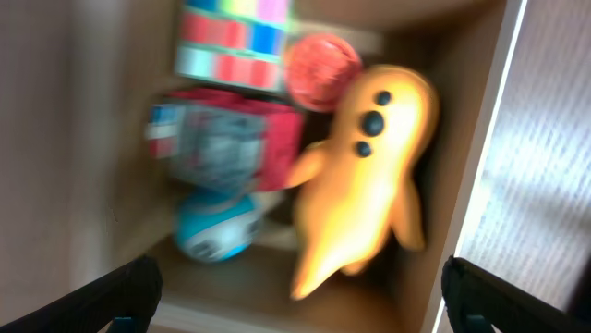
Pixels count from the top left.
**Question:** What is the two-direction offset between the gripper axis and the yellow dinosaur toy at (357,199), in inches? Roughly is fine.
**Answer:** 1in right / 1in down

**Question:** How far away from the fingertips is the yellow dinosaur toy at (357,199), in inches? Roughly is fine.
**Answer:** around 4in

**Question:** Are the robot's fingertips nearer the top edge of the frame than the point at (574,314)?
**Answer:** yes

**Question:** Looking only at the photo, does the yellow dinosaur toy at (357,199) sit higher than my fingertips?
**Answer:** yes

